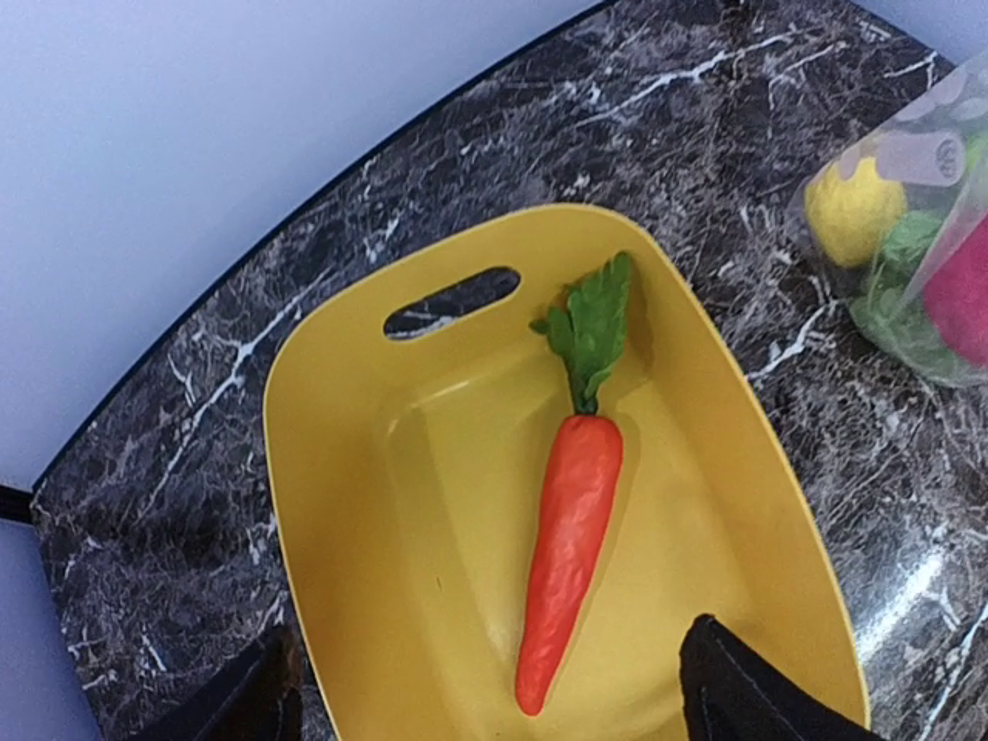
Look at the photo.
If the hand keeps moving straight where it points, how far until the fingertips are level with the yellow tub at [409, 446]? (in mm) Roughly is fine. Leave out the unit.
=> 230
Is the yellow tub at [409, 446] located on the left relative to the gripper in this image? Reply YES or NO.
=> YES.
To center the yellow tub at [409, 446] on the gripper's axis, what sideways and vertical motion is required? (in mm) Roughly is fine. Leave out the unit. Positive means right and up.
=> [-50, -96]
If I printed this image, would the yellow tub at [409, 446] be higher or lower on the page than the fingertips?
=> Higher.
